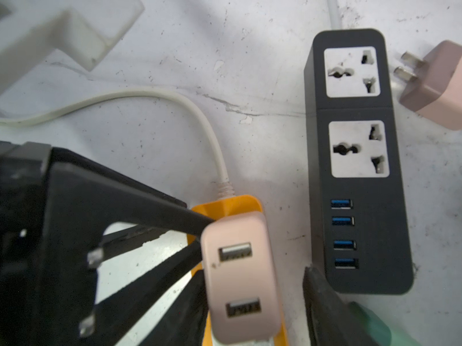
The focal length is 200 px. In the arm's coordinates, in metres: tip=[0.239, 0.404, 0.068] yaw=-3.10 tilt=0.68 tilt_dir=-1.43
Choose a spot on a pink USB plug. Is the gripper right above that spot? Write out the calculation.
Pink USB plug: at (240, 278)
Going straight down, the gripper lands at: (251, 278)
Gap right in the picture ≈ -0.003 m
Gap up in the picture ≈ 0.008 m
Picture right, in the arm's axes = (cos(yaw), sin(yaw)) = (cos(-3.10), sin(-3.10)) = (-0.999, -0.042)
Picture up, in the arm's axes = (-sin(yaw), cos(yaw)) = (0.042, -0.999)
Move = gap right × picture right + gap up × picture up = -0.003 × (-0.999, -0.042) + 0.008 × (0.042, -0.999) = (0.003, -0.008) m
Target = tip + move = (0.239, 0.404) + (0.003, -0.008) = (0.242, 0.396) m
Distance to move = √(0.003² + (-0.008)²) = 0.009 m
Lined up (within 0.02 m)? 0.009 < 0.02, so yes
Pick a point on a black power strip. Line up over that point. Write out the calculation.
Black power strip: at (358, 185)
Going straight down, the gripper lands at: (251, 278)
Gap right in the picture ≈ 0.063 m
Gap up in the picture ≈ 0.043 m
Picture right, in the arm's axes = (cos(yaw), sin(yaw)) = (cos(-3.10), sin(-3.10)) = (-0.999, -0.042)
Picture up, in the arm's axes = (-sin(yaw), cos(yaw)) = (0.042, -0.999)
Move = gap right × picture right + gap up × picture up = 0.063 × (-0.999, -0.042) + 0.043 × (0.042, -0.999) = (-0.061, -0.046) m
Target = tip + move = (0.239, 0.404) + (-0.061, -0.046) = (0.178, 0.358) m
Distance to move = √((-0.061)² + (-0.046)²) = 0.076 m
Lined up before the move (within 0.02 m)? 0.076 ≥ 0.02, so no
